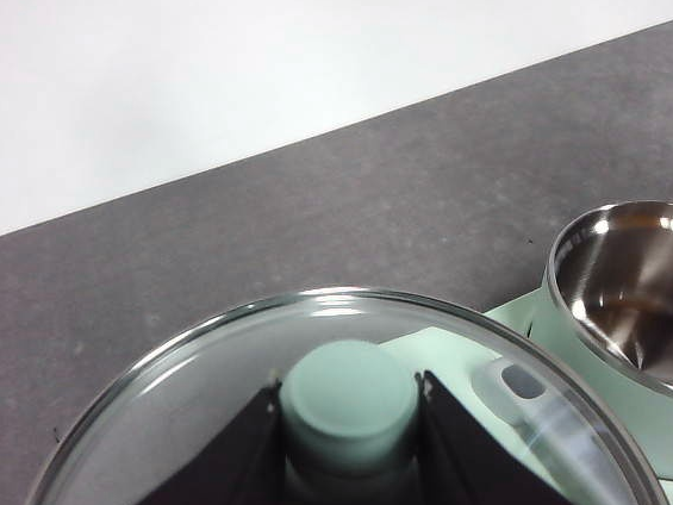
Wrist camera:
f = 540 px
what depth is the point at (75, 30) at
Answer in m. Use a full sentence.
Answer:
The scene depth at the point at (75, 30) is 0.524m.
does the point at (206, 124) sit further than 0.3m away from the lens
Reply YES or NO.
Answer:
YES
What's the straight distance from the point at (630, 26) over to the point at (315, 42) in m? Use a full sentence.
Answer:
Going straight from the point at (630, 26) to the point at (315, 42) covers 0.537m.
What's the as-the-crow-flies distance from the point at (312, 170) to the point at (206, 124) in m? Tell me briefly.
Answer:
Straight-line distance, the point at (312, 170) to the point at (206, 124): 0.134m.
